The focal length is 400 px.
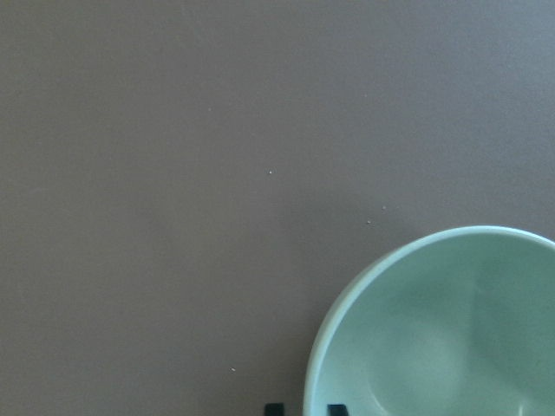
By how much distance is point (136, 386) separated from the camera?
0.603ft

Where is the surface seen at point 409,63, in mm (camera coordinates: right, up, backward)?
(67, 75, -207)

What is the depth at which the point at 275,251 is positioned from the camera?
194 millimetres

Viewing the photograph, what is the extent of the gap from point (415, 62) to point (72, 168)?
0.176 m

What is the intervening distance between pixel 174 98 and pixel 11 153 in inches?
3.03

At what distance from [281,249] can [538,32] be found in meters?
0.182

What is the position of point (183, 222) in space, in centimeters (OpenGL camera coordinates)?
(-4.4, -0.6, -18.9)

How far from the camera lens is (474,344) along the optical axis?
0.194m

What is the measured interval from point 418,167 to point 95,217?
0.158 metres

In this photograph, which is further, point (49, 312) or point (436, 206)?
point (436, 206)

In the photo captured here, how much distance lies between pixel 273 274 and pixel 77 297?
0.090 meters

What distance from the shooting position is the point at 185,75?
192mm

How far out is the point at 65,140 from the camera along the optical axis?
185 mm

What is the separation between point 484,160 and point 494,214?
28mm

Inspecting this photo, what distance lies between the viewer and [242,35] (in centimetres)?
19.7

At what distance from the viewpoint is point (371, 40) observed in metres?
0.205

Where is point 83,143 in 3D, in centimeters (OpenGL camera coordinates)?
(-8.9, 3.1, -18.5)

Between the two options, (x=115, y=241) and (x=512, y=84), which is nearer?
(x=115, y=241)

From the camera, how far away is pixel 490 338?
0.193m

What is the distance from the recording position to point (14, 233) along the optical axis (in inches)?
7.09
